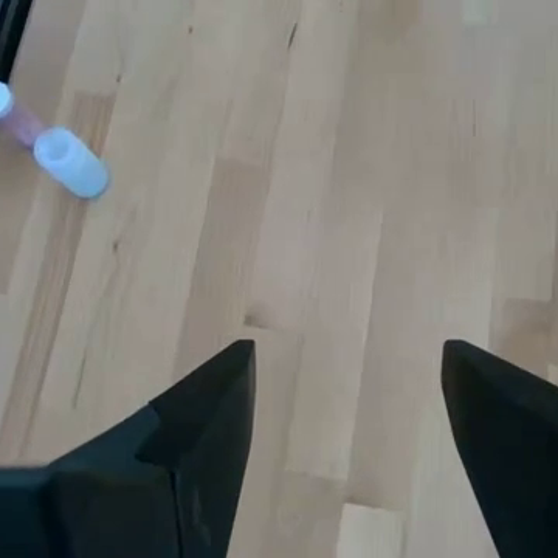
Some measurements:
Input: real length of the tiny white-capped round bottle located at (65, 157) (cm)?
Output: 6.4 cm
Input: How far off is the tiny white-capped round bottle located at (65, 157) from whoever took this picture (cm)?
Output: 35.0 cm
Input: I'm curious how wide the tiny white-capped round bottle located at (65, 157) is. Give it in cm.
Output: 3.1 cm
